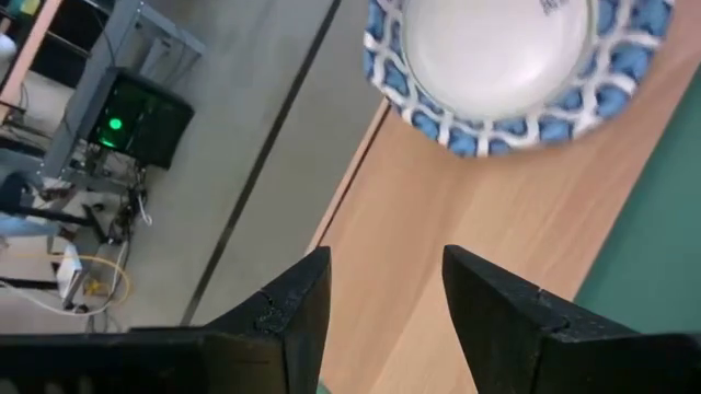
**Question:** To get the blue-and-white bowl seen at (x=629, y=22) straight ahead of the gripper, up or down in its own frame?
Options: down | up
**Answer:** up

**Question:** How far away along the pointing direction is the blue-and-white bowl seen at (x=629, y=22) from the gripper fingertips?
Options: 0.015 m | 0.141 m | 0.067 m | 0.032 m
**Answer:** 0.141 m

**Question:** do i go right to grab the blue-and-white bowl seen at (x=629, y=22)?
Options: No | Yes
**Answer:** Yes

